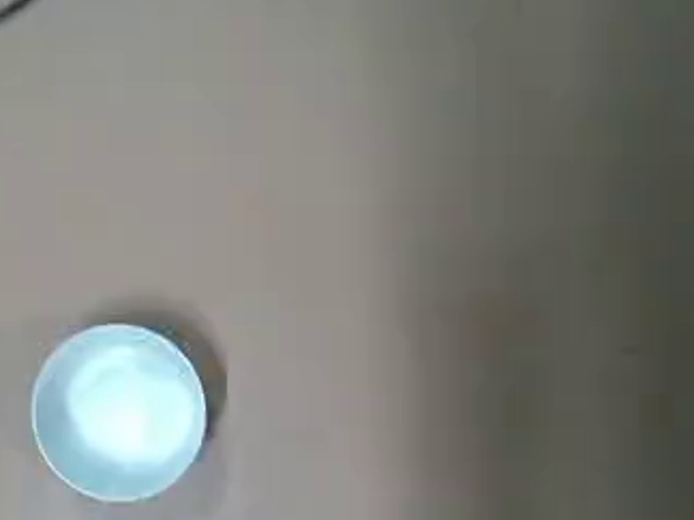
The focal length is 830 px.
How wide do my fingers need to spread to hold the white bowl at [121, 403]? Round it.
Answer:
about 12 cm
